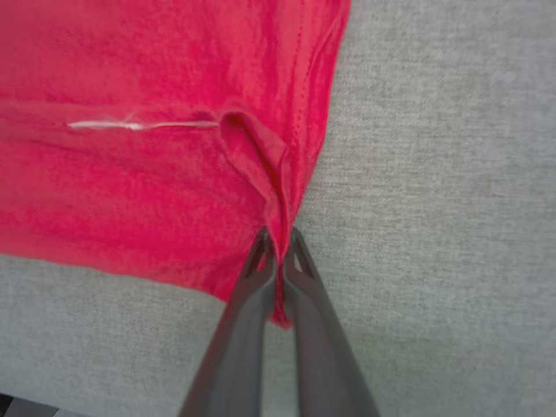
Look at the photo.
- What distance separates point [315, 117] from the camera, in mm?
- roughly 95 millimeters
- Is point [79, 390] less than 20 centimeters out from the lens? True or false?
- true
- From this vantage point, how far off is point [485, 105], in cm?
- roughly 9.4 centimeters
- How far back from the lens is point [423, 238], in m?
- roughly 0.099 meters
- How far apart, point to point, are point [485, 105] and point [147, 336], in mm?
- roughly 151 millimeters
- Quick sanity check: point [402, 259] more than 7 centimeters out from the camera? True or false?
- true
